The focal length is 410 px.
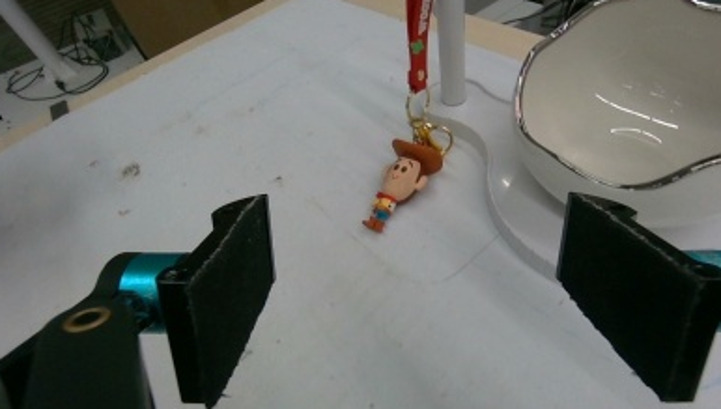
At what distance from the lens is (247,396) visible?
0.223 m

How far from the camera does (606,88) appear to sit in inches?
9.86

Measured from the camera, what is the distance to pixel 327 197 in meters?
0.311

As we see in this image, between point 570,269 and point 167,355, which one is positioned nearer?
point 570,269

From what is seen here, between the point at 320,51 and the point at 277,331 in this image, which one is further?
the point at 320,51

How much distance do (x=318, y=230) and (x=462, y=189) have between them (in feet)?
0.352

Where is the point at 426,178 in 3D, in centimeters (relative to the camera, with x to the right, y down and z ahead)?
(4.7, -1.8, 28.5)

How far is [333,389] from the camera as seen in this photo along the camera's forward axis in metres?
0.218

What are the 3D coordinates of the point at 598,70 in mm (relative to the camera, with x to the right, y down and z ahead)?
(148, -84, 246)

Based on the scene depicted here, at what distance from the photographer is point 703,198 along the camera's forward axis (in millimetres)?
177

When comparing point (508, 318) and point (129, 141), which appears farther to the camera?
point (129, 141)

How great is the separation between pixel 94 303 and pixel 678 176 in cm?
20.8

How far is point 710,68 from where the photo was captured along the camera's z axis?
0.209 meters

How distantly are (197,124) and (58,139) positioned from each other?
170mm

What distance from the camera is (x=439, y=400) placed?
0.205m

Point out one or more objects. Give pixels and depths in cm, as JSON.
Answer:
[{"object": "cowboy figure keychain", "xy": [402, 187], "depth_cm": 28.0}]

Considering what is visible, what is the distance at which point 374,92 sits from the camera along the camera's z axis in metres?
0.389

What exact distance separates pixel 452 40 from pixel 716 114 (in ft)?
0.549
